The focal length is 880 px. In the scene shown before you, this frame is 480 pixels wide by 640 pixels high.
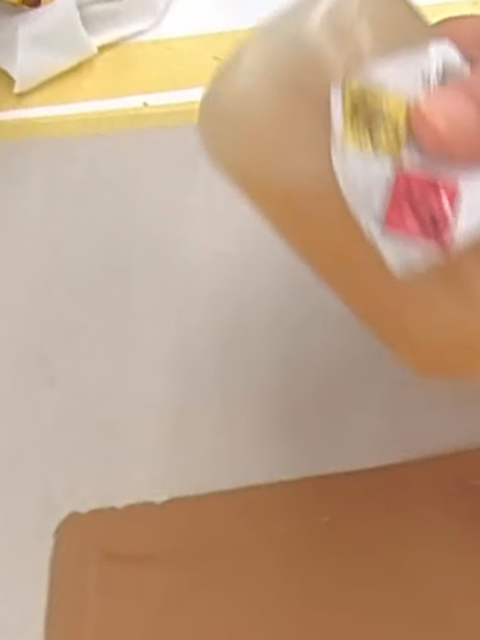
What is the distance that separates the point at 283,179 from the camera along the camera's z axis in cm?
21.5

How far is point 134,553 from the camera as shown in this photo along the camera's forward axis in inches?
10.73

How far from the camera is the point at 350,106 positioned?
191 mm

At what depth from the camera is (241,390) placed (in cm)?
29.7

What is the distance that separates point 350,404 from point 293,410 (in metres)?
0.02

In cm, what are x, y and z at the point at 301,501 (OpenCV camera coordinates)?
(1.9, 5.3, 27.2)

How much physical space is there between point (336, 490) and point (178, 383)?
6.6 centimetres

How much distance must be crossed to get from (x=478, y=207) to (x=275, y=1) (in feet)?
0.91

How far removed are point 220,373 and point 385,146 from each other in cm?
12.9

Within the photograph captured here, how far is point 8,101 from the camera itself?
400mm

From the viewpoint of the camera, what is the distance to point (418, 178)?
191mm

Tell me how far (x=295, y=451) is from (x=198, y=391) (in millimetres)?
39

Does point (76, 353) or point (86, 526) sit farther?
point (76, 353)

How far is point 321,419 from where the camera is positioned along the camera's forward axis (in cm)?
28.7

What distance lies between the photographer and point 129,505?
0.28 m

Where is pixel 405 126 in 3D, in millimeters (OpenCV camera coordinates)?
(37, -43, 192)

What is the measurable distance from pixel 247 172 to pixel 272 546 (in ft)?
0.36

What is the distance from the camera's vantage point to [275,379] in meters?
0.30

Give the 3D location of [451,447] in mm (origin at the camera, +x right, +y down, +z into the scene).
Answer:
(65, 39, 274)
